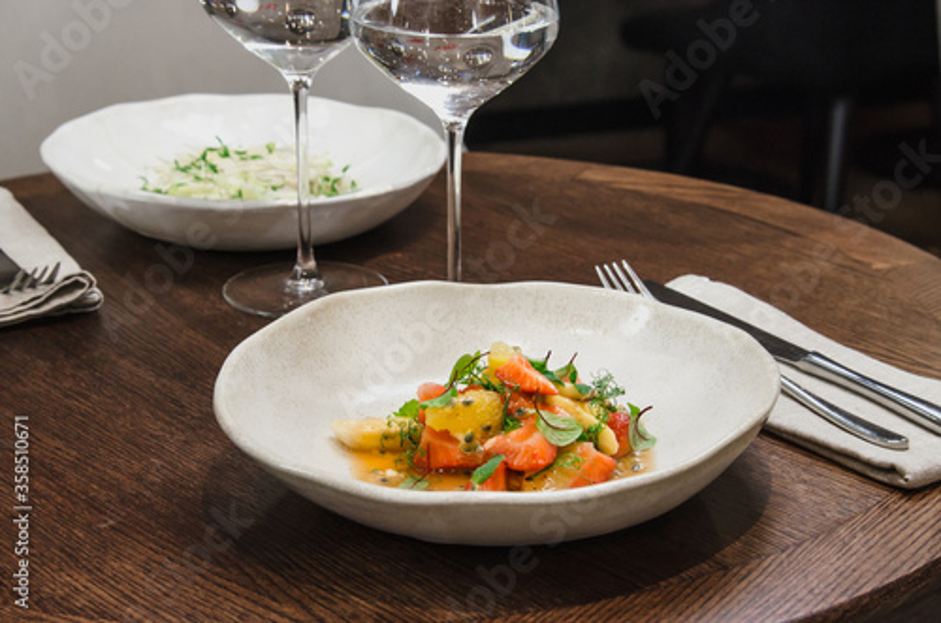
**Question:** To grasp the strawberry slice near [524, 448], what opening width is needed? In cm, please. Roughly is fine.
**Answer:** To grasp the strawberry slice near [524, 448], the gripper must open about 3 cm.

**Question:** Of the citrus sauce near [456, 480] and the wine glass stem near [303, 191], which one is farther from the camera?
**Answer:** Between the wine glass stem near [303, 191] and the citrus sauce near [456, 480], the greater distance from the camera belongs to the wine glass stem.

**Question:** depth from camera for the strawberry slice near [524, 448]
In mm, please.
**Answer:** The depth of the strawberry slice near [524, 448] is 683 mm.

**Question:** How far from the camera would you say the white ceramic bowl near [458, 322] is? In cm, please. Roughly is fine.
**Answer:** The camera sees the white ceramic bowl near [458, 322] at a depth of 82 cm.

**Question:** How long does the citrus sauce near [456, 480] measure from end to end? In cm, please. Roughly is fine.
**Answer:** The actual length of the citrus sauce near [456, 480] is close to 12 cm.

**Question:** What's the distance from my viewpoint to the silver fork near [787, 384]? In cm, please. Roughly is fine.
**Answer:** The silver fork near [787, 384] is at a depth of 80 cm.

